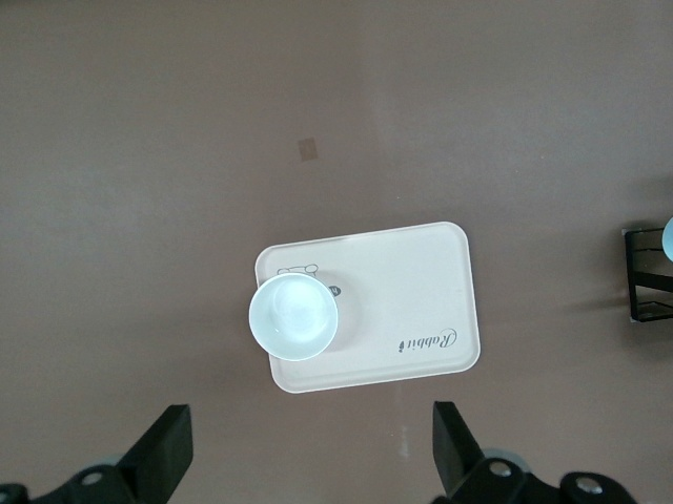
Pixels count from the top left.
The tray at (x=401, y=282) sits 433 millimeters from the gripper's fingertips.
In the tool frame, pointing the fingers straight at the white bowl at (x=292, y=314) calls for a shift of 57 millimeters left and 56 millimeters down.
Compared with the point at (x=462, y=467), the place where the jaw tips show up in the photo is higher.
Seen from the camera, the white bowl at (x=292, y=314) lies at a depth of 580 millimeters.
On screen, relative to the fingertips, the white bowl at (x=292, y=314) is higher.
